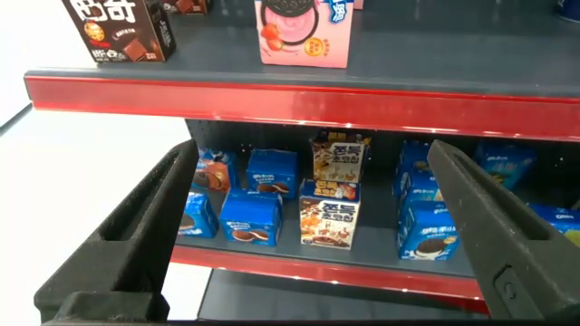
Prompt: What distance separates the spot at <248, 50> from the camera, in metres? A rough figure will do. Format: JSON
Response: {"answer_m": 0.35}

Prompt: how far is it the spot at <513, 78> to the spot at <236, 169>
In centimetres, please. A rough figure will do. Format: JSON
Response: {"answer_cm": 54}

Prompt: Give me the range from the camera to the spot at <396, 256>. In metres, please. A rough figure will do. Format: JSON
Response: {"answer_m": 0.58}

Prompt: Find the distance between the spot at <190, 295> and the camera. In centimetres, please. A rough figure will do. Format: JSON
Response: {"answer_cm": 86}

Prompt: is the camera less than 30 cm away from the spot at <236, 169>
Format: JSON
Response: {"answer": false}

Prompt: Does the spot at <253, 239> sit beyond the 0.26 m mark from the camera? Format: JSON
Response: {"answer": true}

